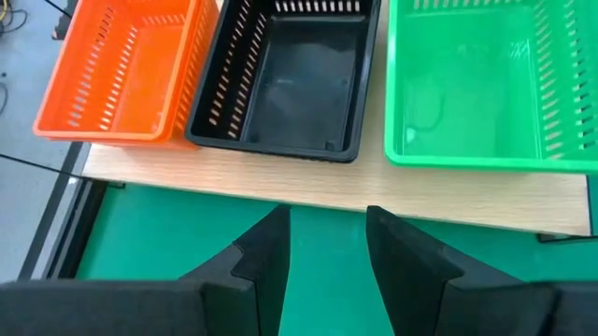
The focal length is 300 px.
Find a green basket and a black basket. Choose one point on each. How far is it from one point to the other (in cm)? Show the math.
Green basket: at (492, 104), depth ~ 21.3 cm
Black basket: at (278, 104), depth ~ 25.6 cm
Offset across the image ~ 15.5 cm
Depth offset = 25.6 - 21.3 = 4.3 cm
Distance = sqrt(offset across the image**2 + depth offset**2) = sqrt(15.5**2 + 4.3**2) = 16.1 cm
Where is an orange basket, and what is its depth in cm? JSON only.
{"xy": [117, 103], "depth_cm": 28.3}
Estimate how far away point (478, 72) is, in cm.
22.1
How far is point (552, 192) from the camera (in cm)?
19.6
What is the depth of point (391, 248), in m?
0.082
